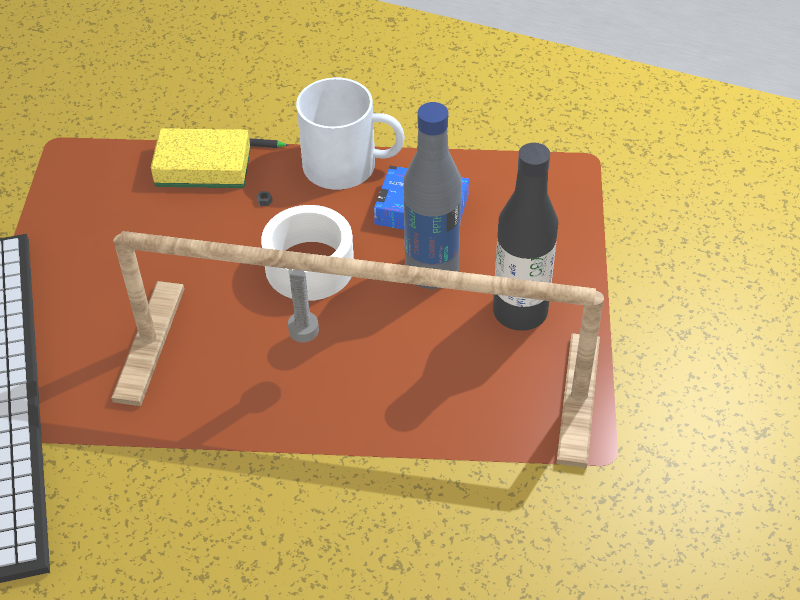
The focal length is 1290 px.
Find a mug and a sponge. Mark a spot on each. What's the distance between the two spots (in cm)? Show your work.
Mug: at (345, 144), depth: about 146.5 cm
Sponge: at (201, 158), depth: about 150.8 cm
Difference across the image: about 17.1 cm
Depth difference = 150.8 - 146.5 = 4.3 cm
Distance = sqrt(difference across the image^2 + depth difference^2) = sqrt(17.1^2 + 4.3^2) = 17.6 cm
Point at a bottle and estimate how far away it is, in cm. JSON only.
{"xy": [526, 239], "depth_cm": 126.9}
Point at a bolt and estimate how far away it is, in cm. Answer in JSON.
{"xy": [302, 317], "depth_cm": 127.5}
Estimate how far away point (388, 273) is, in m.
1.205
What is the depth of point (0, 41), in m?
1.705
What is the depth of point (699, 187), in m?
1.512
